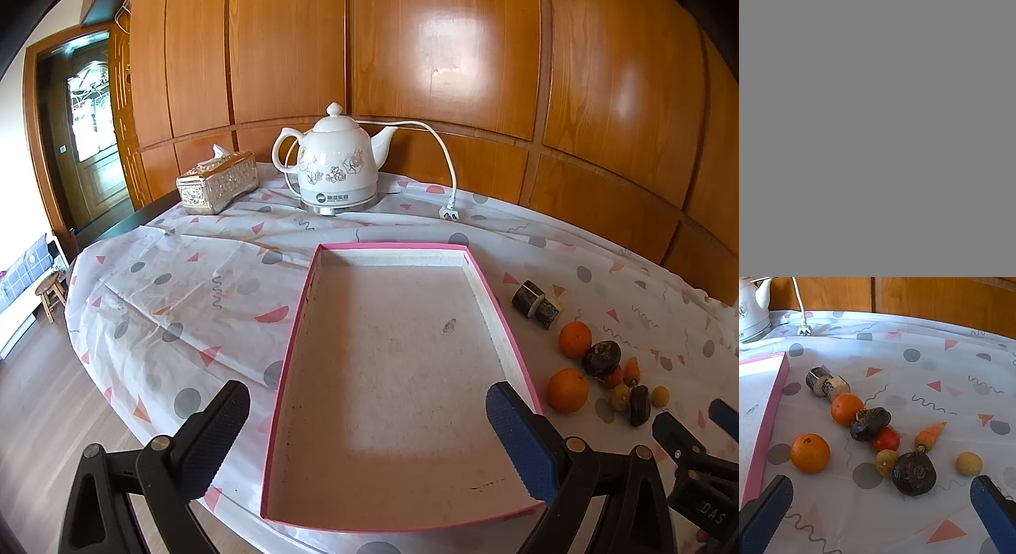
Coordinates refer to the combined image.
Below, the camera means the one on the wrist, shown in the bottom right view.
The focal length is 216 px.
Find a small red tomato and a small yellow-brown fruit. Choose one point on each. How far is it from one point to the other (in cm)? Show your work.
Small red tomato: pixel (886, 439), depth ≈ 22.6 cm
Small yellow-brown fruit: pixel (886, 462), depth ≈ 20.6 cm
Offset in the image plane ≈ 2.0 cm
Depth offset = 22.6 − 20.6 = 2.0 cm
Straight-line distance = √(offset in the image plane² + depth offset²) = √(2.0² + 2.0²) = 2.8 cm
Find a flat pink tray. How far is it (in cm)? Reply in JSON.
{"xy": [770, 419], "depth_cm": 24.8}
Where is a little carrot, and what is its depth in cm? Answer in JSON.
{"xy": [930, 435], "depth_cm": 23.8}
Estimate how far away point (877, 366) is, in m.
0.372
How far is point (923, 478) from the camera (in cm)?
19.1
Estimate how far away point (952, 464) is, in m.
0.227
